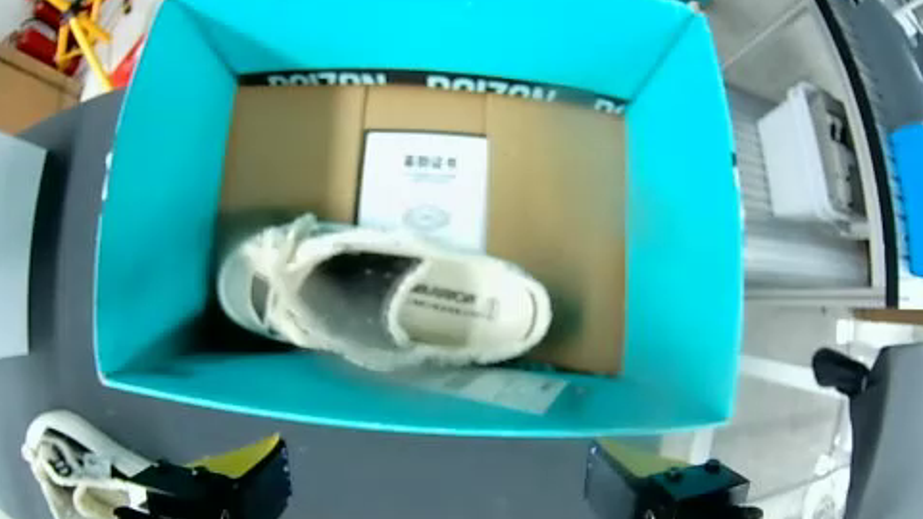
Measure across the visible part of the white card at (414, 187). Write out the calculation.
Physical size ≈ 11.1 cm
Opposite edges: (361, 183), (487, 194)
Size in pixels = √((487 - 361)² + (194 - 183)²) = 126 px
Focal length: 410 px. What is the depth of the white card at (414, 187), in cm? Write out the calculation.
Distance = focal length · physical size / size in pixels = 410 · 11.1 / 126 = 36.1 cm
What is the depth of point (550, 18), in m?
0.235
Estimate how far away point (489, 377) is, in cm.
27.4
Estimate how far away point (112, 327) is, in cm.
20.4
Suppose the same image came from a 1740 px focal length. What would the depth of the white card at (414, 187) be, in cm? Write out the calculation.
Distance = focal length · physical size / size in pixels = 1740 · 11.1 / 126 = 153.3 cm
